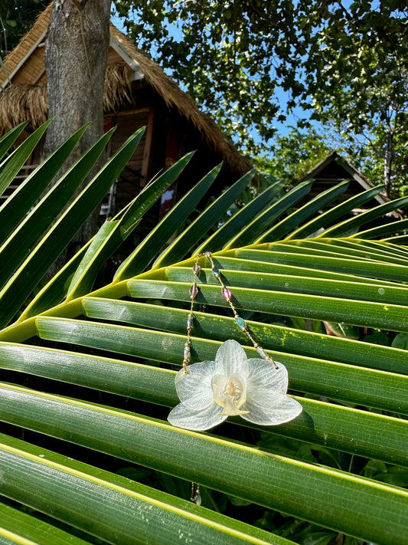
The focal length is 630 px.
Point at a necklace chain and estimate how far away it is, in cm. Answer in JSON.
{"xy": [229, 300], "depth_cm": 37.8}
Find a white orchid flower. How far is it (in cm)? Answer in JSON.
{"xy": [232, 392], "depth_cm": 35.7}
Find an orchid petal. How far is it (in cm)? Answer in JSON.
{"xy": [270, 408], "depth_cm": 35.2}
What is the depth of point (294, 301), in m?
0.371
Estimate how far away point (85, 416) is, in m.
0.350
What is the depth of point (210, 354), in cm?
36.3
